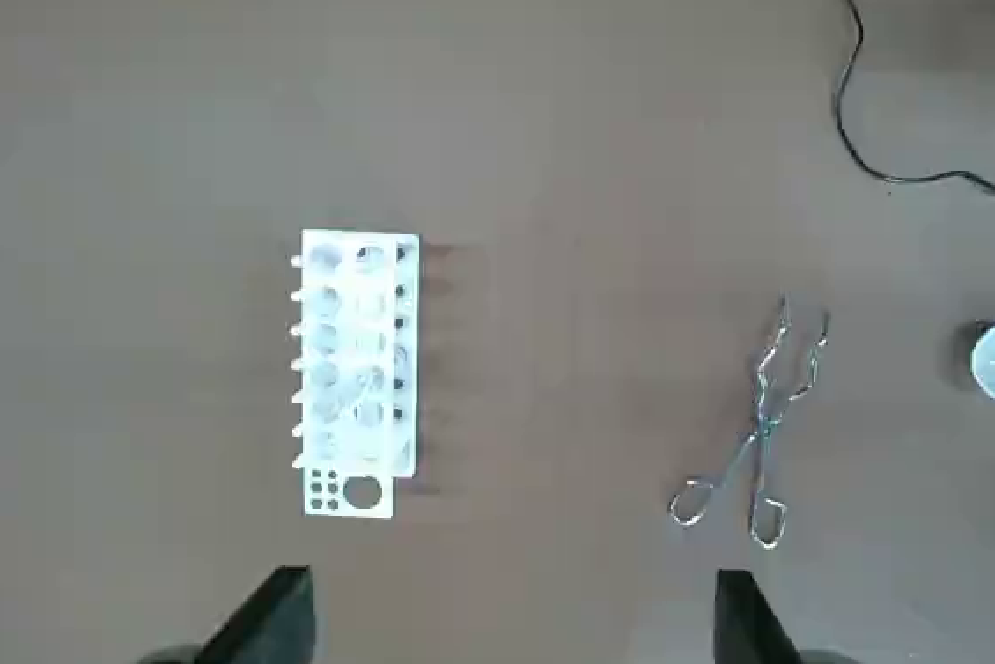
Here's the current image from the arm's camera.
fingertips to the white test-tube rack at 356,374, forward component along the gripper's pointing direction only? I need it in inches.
14.3in
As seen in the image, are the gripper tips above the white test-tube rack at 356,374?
No
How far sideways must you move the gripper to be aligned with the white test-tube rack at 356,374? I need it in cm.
Left: 14.9cm
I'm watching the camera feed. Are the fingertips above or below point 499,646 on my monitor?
Above
